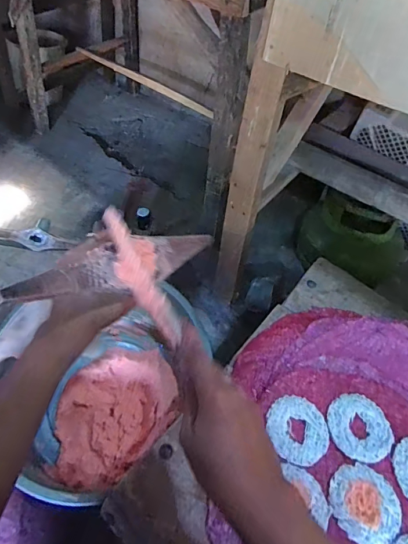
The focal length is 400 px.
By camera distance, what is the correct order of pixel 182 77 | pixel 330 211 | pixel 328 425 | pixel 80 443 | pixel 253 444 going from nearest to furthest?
pixel 253 444, pixel 328 425, pixel 80 443, pixel 330 211, pixel 182 77

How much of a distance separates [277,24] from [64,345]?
504mm

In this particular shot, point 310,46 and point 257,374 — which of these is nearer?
point 310,46

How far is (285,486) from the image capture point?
0.353 metres

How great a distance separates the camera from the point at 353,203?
933 mm

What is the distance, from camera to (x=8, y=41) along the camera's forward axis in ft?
4.054

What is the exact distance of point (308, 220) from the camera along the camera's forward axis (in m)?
1.123

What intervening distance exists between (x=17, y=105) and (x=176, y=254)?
1262 mm

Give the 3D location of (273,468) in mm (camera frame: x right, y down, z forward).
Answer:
(54, 152, 355)

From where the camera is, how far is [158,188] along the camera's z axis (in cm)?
133.9

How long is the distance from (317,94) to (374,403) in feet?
1.870

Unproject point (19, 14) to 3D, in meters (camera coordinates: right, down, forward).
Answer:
(-0.561, -0.783, 1.095)

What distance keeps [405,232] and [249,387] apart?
78.7 cm

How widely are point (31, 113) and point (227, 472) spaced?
142.9cm

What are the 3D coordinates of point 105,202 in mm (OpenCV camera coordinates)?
(-320, -232, 1276)

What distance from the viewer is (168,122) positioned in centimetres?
162.2

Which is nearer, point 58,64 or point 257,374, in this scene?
point 257,374

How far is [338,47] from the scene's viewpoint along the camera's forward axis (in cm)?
50.9

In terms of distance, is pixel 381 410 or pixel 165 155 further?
pixel 165 155

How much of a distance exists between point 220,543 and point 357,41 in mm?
625

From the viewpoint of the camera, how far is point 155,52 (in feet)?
5.032

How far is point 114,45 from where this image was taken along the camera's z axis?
1.622 meters

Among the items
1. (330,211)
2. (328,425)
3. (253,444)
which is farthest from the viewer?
(330,211)
